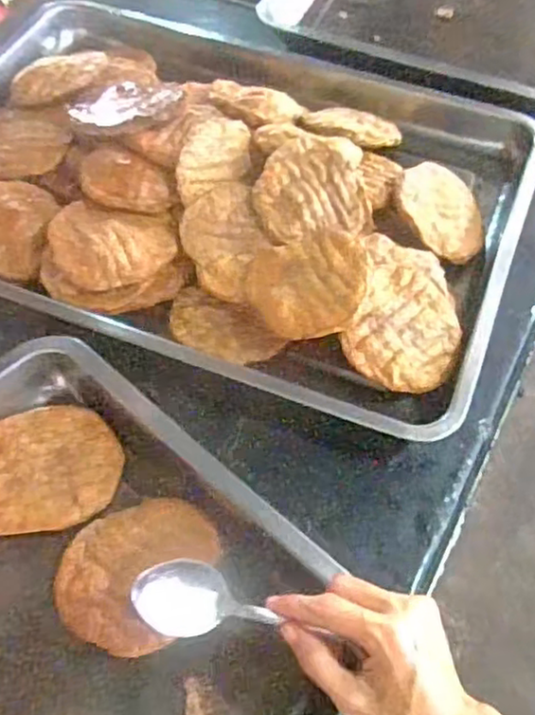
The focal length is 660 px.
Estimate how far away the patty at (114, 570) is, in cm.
47.5
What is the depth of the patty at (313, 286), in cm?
53.6
